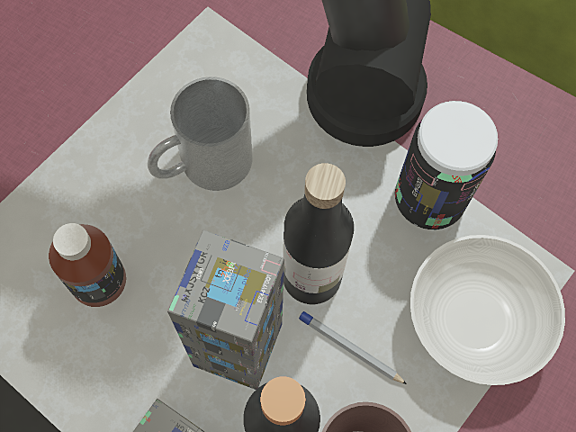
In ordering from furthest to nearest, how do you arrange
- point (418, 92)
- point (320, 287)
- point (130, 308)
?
point (418, 92)
point (130, 308)
point (320, 287)

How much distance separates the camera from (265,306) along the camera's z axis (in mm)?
589

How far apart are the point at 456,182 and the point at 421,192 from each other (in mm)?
50

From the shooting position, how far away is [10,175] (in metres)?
0.849

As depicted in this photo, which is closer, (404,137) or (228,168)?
(228,168)

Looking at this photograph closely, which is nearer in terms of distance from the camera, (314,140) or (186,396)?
(186,396)

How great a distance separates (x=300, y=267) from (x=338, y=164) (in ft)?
0.620

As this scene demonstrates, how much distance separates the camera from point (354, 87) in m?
0.779

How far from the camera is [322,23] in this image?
0.926 meters

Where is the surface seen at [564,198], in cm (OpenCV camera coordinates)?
(29.2, -1.9, 84.8)

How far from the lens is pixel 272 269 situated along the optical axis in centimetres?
60.0

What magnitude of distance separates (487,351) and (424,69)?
0.306 m

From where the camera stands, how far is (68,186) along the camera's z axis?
84.4 centimetres

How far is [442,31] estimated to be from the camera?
3.032ft

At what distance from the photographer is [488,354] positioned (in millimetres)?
779

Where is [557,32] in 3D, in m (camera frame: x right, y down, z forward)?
(0.367, -0.249, 1.093)

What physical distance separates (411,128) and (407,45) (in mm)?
136
